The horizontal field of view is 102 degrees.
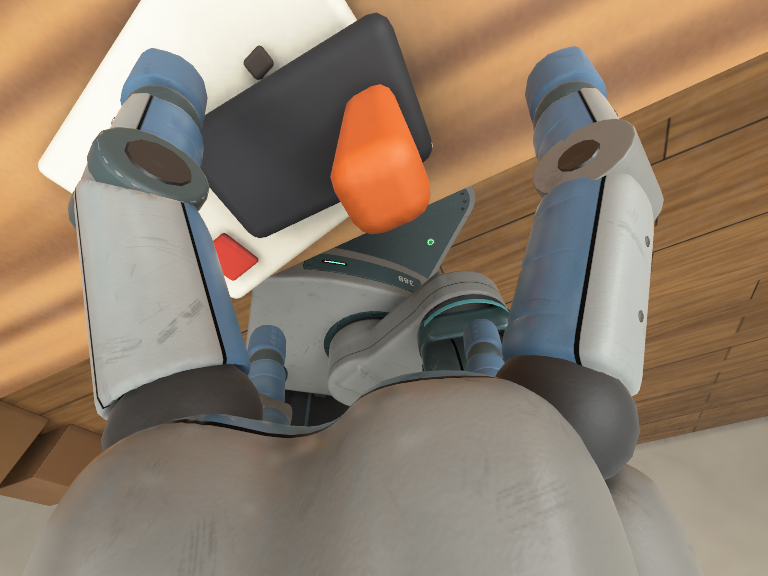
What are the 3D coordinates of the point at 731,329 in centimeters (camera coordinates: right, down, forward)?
(172.3, 20.6, 155.7)

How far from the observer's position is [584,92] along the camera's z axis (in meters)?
0.08

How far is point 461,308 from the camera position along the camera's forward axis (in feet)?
1.16

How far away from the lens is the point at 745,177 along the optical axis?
1026 mm

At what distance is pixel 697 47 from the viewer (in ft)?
0.53

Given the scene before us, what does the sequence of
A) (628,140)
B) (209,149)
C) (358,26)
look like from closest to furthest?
1. (628,140)
2. (358,26)
3. (209,149)

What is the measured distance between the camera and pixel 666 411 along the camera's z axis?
6.916 ft

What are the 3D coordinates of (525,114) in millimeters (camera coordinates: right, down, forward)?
(80, -98, 177)

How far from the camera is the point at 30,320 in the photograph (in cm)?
25.5

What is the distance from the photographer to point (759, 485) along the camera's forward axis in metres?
2.05

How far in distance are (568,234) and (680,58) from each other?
0.628 feet

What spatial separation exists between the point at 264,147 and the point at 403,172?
102mm

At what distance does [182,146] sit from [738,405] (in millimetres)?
3278

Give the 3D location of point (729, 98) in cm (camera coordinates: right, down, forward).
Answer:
(95.5, -52.4, 86.8)

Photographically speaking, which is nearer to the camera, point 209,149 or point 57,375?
point 209,149

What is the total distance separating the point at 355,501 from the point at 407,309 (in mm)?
364

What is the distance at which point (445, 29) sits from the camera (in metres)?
0.15

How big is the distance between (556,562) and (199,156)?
0.11 metres

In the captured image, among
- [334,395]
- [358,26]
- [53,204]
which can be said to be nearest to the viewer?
[358,26]

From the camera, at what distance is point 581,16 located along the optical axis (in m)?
0.15

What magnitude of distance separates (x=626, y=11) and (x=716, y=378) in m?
2.61

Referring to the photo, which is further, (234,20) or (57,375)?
(57,375)

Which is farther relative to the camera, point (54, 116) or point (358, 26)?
point (54, 116)
